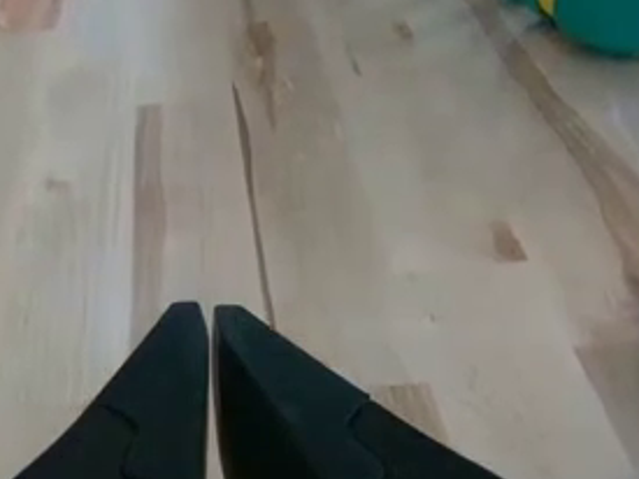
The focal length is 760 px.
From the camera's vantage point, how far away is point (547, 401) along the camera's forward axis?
23.0 cm

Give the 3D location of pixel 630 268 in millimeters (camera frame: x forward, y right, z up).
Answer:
(268, 97, -9)

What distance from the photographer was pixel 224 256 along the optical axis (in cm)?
26.5

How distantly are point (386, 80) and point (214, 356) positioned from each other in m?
0.269

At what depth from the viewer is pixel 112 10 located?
391 mm

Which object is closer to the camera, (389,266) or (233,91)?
(389,266)

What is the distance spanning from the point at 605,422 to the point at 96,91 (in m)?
0.240

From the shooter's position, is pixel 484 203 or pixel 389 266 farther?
pixel 484 203

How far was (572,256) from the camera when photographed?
27.1 cm

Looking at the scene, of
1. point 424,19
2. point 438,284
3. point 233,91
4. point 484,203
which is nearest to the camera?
point 438,284

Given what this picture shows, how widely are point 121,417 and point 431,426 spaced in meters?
0.164

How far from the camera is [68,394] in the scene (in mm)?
221

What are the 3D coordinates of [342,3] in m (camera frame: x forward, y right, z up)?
(0.396, 0.011, 0.122)

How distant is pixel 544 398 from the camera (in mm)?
231

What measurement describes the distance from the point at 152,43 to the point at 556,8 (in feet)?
0.605

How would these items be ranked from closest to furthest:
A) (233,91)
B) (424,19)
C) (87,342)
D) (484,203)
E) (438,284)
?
(87,342), (438,284), (484,203), (233,91), (424,19)

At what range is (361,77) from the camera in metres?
0.346

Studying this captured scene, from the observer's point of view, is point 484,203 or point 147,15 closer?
point 484,203

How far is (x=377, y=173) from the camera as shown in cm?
30.0

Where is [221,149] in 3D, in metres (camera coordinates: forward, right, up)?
(0.307, -0.040, 0.037)

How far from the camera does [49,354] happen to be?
23.1 cm

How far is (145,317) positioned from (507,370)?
0.111 meters
